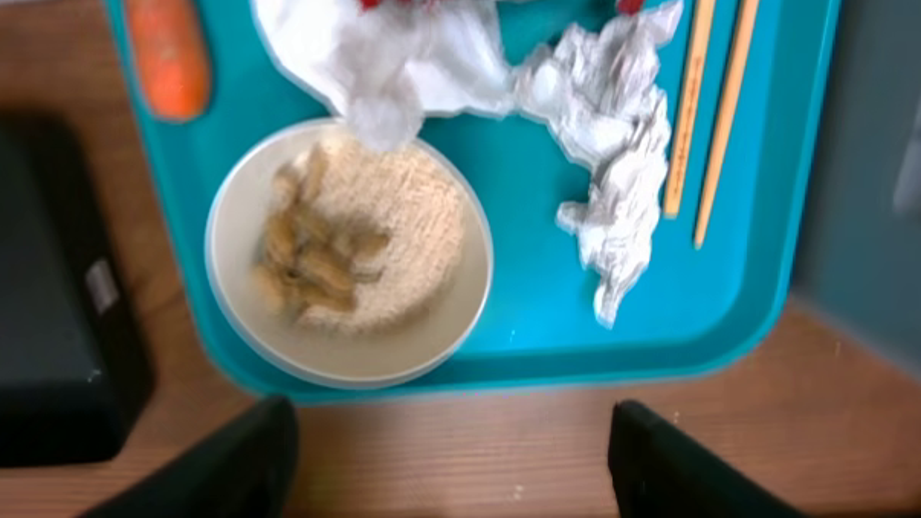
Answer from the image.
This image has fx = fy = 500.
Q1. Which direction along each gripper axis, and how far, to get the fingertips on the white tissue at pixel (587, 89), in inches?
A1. right 2.2 inches / up 1.5 inches / forward 5.9 inches

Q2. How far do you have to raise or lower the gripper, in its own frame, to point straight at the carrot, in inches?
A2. up 1.8 inches

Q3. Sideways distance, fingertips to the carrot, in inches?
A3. left 4.5 inches

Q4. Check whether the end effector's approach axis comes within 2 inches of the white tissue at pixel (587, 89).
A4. no

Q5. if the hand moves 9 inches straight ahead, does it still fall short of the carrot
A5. no

